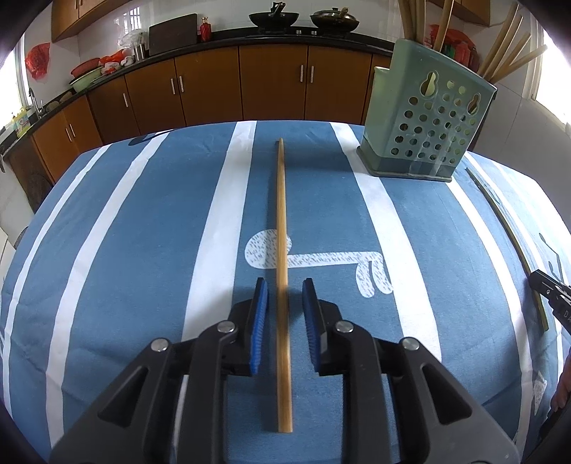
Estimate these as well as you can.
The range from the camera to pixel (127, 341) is 10 cm.
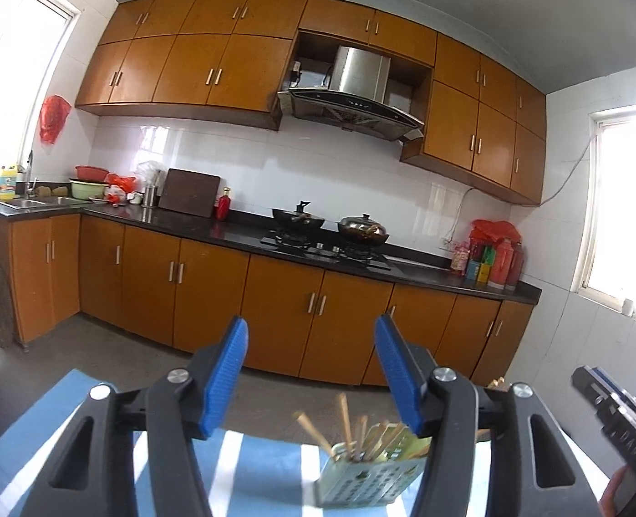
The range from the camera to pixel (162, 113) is 156 cm.
